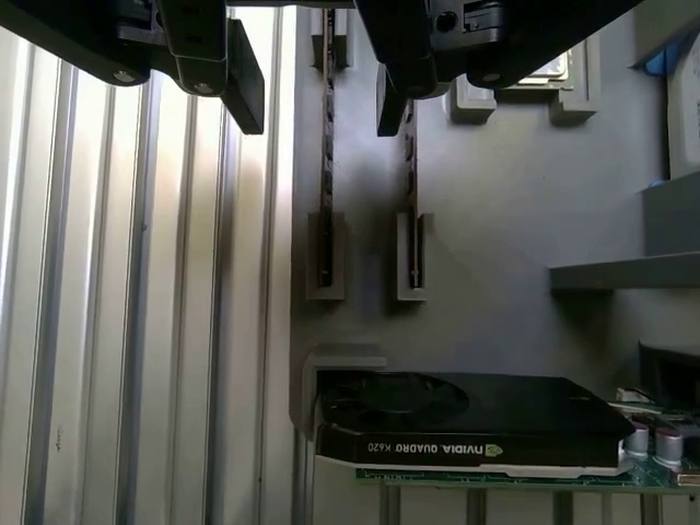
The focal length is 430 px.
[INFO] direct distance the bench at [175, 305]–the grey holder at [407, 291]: 10 cm
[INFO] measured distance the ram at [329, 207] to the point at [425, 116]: 6 cm
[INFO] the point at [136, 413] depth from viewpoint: 19 cm
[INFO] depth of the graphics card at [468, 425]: 12 cm
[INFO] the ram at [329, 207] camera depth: 19 cm
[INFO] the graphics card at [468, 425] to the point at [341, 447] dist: 4 cm
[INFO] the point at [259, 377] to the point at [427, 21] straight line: 16 cm
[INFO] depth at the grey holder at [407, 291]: 18 cm
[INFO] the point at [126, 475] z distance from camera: 19 cm
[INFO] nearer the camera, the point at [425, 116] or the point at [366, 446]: the point at [366, 446]
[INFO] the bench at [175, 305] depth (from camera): 19 cm
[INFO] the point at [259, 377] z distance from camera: 19 cm
